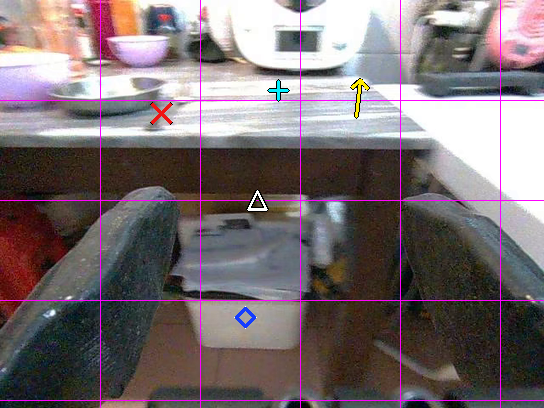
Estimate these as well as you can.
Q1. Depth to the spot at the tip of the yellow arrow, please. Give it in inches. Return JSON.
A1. {"answer_in": 26.9}

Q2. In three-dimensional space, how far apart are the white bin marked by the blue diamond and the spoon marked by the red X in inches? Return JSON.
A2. {"answer_in": 23.7}

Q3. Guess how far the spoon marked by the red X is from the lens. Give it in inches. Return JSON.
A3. {"answer_in": 18.4}

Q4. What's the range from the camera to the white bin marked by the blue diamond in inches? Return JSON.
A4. {"answer_in": 34.9}

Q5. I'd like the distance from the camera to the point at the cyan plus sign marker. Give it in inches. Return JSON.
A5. {"answer_in": 23.7}

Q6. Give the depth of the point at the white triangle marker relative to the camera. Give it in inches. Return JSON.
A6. {"answer_in": 39.6}

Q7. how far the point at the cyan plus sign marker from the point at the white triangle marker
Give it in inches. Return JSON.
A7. {"answer_in": 17.7}

